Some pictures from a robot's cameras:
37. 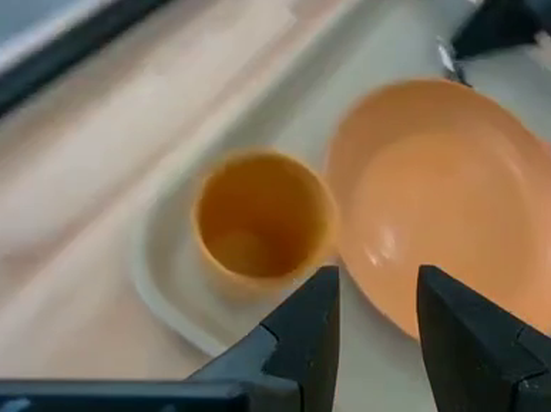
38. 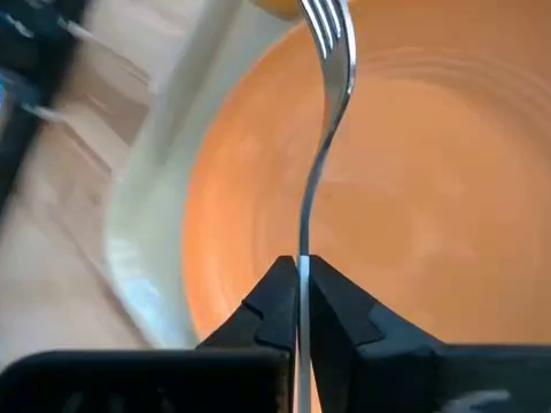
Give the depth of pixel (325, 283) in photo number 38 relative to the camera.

3 inches

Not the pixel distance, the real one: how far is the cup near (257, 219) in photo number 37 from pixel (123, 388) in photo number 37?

11 inches

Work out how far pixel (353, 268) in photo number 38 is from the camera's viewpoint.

8 inches

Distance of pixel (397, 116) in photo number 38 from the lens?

8 inches

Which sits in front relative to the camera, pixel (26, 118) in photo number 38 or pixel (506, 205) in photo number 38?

pixel (506, 205) in photo number 38

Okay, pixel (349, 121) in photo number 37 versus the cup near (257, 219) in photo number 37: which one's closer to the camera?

the cup near (257, 219) in photo number 37

